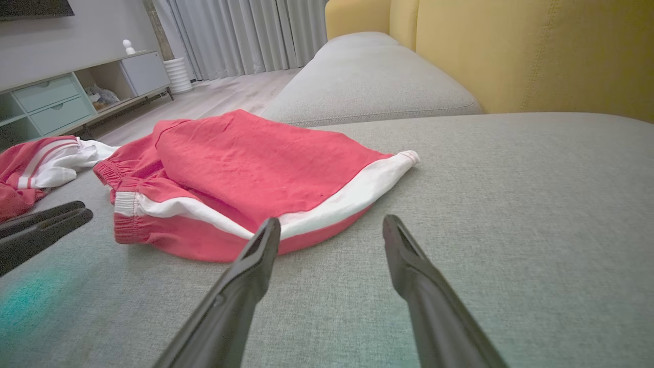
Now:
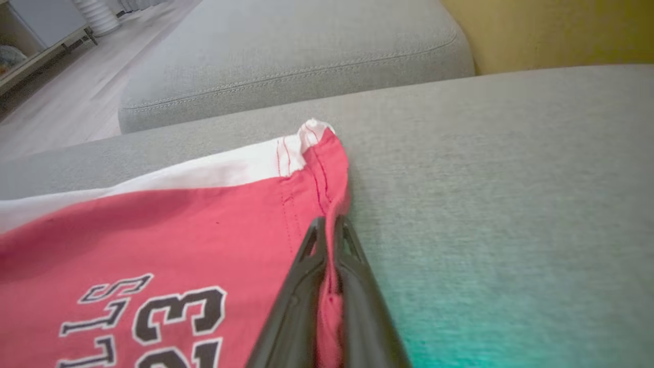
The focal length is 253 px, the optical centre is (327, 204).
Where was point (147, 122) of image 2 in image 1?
hidden
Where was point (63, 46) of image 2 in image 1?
[146, 97]
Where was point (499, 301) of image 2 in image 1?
[497, 150]
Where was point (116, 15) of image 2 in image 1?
[190, 81]
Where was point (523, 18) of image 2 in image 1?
[512, 92]
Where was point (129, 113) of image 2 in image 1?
hidden
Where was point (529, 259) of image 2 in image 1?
[507, 144]
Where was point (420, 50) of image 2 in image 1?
[452, 107]
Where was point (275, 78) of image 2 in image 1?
[366, 115]
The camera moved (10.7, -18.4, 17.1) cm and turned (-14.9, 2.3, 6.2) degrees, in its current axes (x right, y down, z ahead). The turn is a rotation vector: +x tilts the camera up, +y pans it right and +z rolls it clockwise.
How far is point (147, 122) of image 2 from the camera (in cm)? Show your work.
Match in image 1: hidden, so can't triangulate
Estimated depth ≈ 37.0 cm
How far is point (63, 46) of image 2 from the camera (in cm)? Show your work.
Match in image 1: (146, 97)
Lens distortion: too large to triangulate
Estimated depth ≈ 212.7 cm
